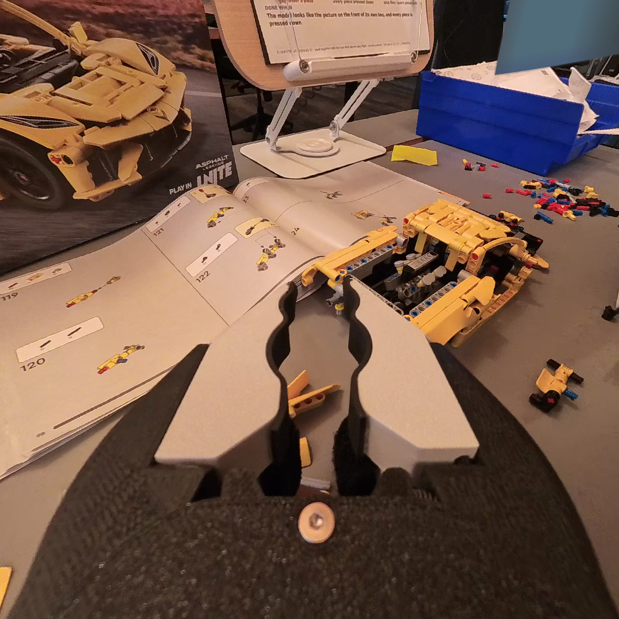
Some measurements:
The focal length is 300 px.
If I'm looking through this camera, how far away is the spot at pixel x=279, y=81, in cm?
about 35.9 cm
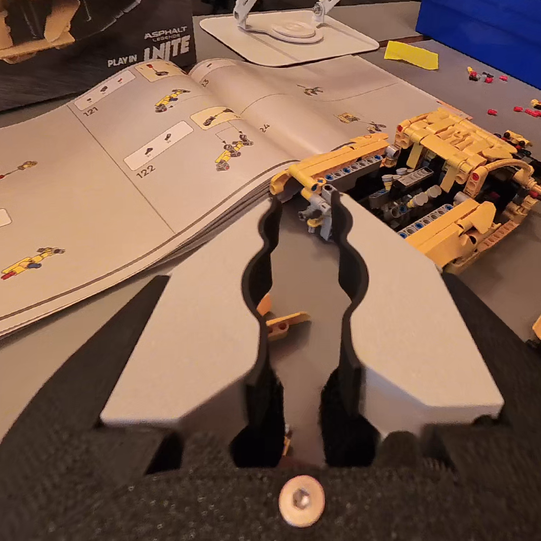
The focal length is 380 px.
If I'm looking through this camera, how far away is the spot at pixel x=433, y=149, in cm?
about 23.6 cm
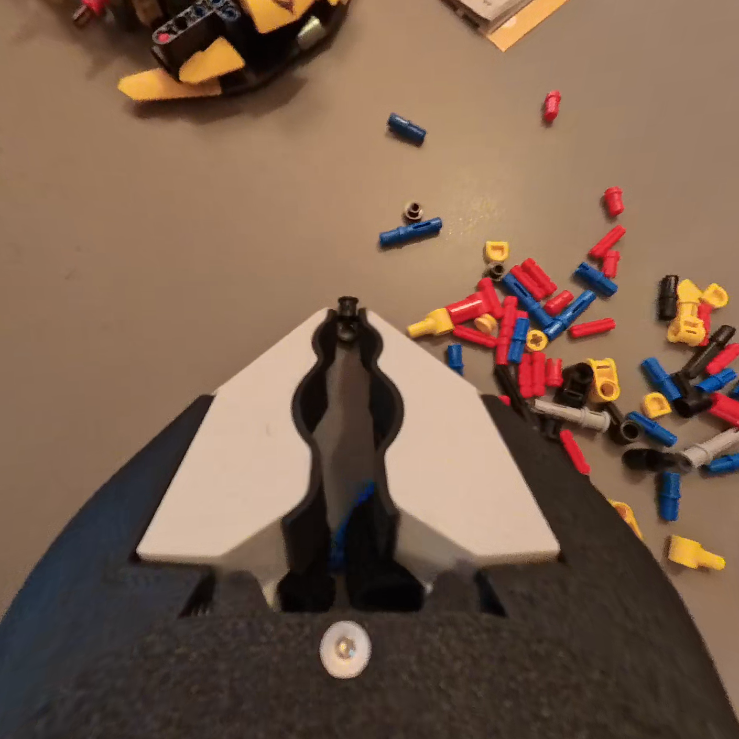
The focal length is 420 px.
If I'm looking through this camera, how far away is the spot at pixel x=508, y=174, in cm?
about 16.6 cm
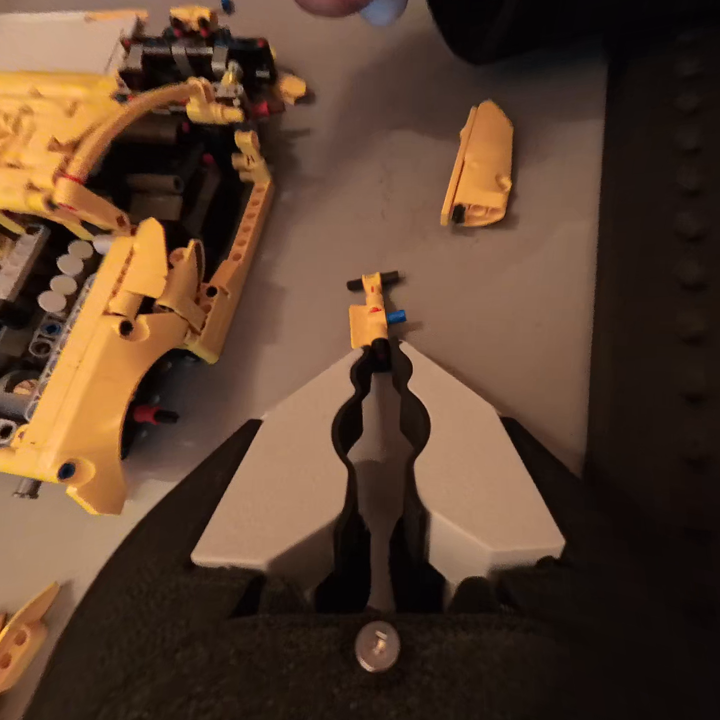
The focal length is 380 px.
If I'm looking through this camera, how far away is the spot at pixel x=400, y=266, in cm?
about 17.9 cm
